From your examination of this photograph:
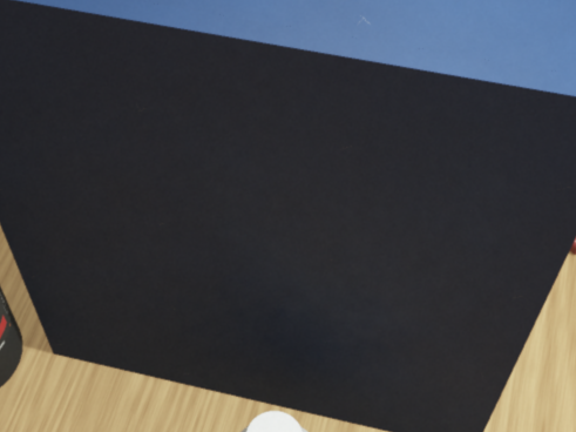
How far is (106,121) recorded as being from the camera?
0.447 meters

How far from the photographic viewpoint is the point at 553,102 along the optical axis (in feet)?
1.226

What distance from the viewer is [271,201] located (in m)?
0.469

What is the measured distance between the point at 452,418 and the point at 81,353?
251mm

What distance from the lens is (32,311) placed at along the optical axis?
0.704 meters

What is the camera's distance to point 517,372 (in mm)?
684

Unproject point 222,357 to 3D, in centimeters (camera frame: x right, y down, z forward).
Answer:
(-4.1, 8.9, 62.4)

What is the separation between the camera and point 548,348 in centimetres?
69.5

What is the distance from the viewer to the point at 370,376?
1.959 ft

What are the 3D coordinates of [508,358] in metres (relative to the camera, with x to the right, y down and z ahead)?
(0.118, 0.077, 0.540)

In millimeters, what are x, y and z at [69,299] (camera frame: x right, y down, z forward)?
(-135, 52, 608)

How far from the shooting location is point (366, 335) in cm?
55.6

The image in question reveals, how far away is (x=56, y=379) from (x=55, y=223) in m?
0.181

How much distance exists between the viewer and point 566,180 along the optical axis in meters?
0.408
